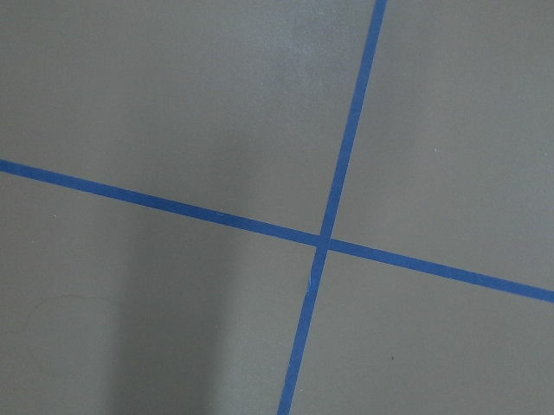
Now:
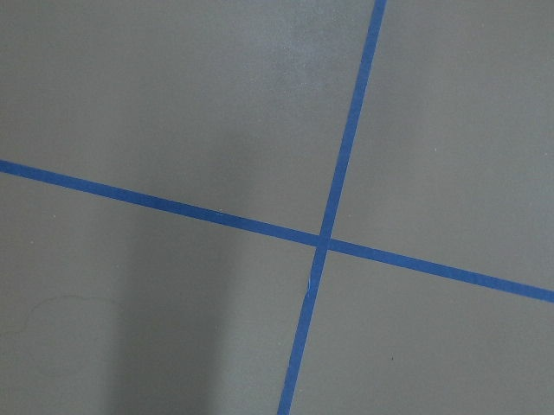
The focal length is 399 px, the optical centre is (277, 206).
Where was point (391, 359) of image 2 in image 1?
[391, 358]
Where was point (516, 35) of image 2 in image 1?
[516, 36]
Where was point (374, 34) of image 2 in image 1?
[374, 34]
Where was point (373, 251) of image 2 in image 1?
[373, 251]
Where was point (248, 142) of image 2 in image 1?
[248, 142]
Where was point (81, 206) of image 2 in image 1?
[82, 206]
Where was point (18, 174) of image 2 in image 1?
[19, 174]
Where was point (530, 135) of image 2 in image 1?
[529, 135]
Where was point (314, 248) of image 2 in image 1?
[314, 248]
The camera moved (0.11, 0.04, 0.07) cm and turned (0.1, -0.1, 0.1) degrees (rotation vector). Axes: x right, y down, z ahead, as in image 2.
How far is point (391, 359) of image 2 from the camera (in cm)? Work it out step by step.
Same point in image 1: (391, 358)
Lens distortion: small
With the camera's turn undone = (391, 358) rotated by (-0.1, 0.1, -0.1) degrees = (392, 359)
Parallax in x = 392 - 391 = 1 px, too small to triangulate
Depth ≈ 35.0 cm
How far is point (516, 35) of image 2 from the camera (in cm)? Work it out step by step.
Same point in image 1: (516, 36)
Lens distortion: small
With the camera's turn undone = (516, 36) rotated by (-0.1, 0.1, -0.1) degrees = (516, 36)
Parallax in y = 36 - 35 = 1 px, too small to triangulate
Depth ≈ 36.3 cm
